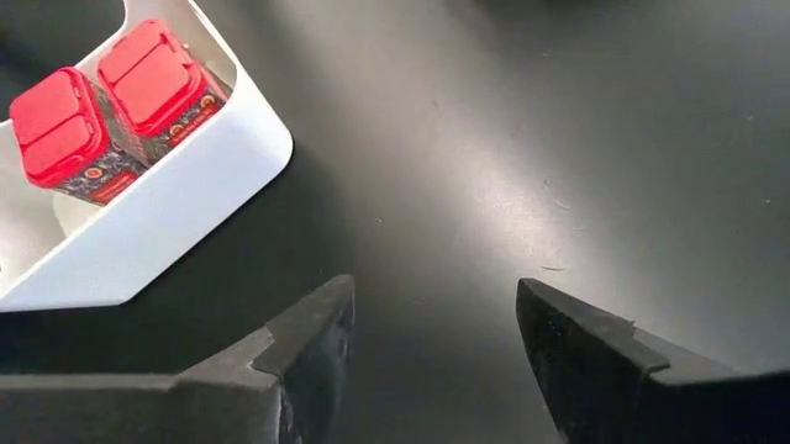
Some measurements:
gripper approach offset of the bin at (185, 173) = 0.11 m
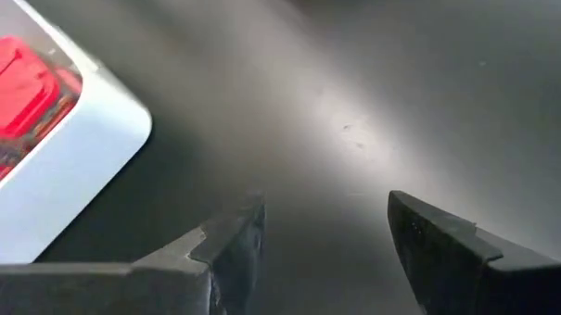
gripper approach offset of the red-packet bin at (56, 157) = 0.09 m
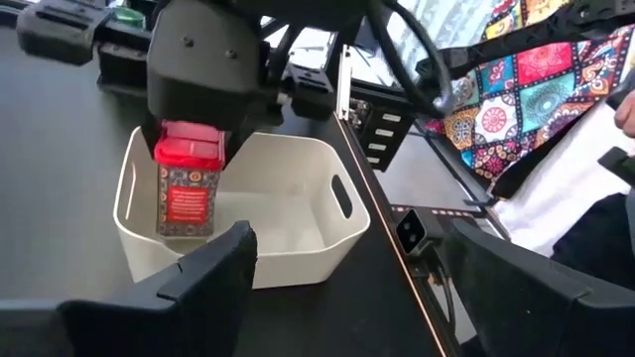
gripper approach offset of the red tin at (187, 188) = 0.13 m
